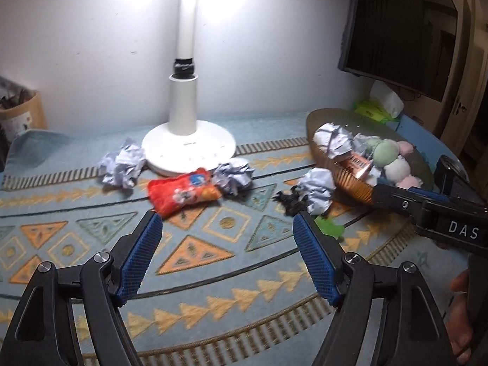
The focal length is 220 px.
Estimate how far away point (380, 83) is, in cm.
49.2
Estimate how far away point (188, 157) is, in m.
0.32
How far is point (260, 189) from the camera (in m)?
0.30
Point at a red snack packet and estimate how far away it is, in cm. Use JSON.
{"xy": [193, 188], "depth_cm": 25.8}
